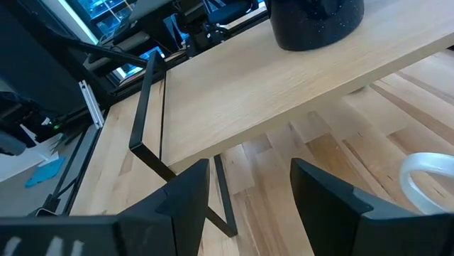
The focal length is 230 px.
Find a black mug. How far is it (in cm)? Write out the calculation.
Pixel: (311, 22)
Opposite edges: (272, 25), (357, 25)
Size in pixels = 357 - 272 = 85 px
True size ≈ 7.9 cm
Distance from the camera = focal length · true size / size in pixels = 230 · 7.9 / 85 = 21.4 cm
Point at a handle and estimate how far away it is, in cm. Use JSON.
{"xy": [434, 163], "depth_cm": 15.4}
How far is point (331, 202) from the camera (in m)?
0.070
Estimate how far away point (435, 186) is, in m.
0.233
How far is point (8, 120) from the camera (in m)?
0.702
